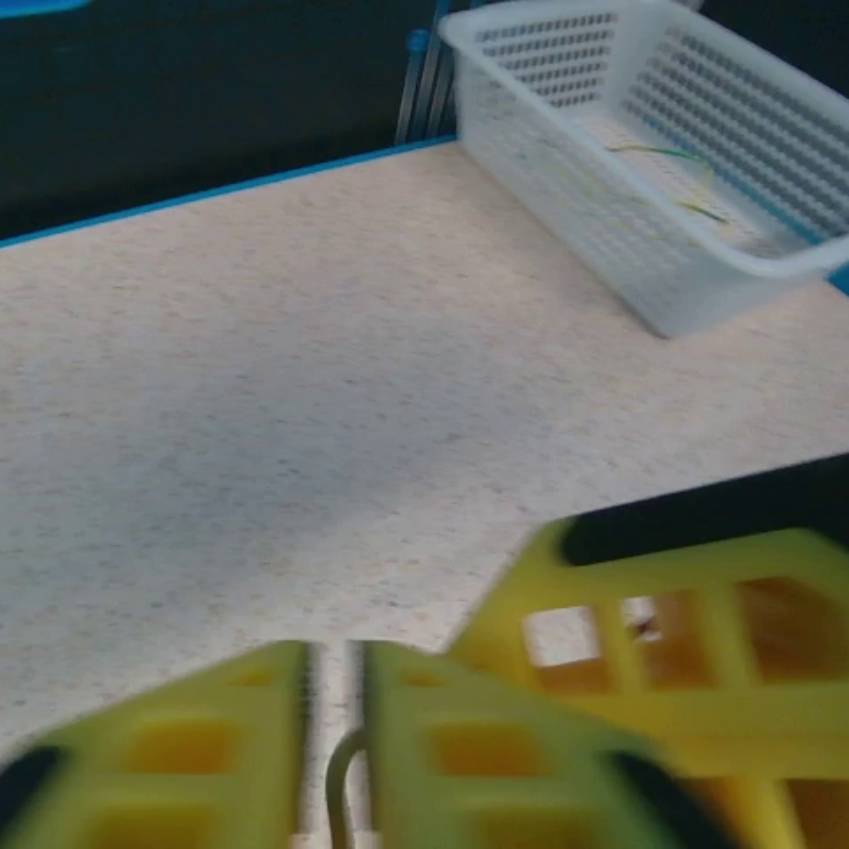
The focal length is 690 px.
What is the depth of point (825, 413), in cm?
48.2
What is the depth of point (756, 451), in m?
0.45
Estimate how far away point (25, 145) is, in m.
0.48
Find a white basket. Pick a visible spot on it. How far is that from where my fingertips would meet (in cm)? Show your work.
Where the fingertips would meet: at (336, 676), depth: about 9.3 cm
White basket: at (764, 190), depth: about 59.7 cm
Ahead = object depth - fingertip depth = 59.7 - 9.3 = 50.4 cm
Right of the fingertips: about 38.2 cm
Down from the fingertips: about -23.9 cm
Distance = sqrt(ahead^2 + right^2 + down^2) = sqrt(50.4^2 + 38.2^2 + (-23.9)^2) = 67.6 cm
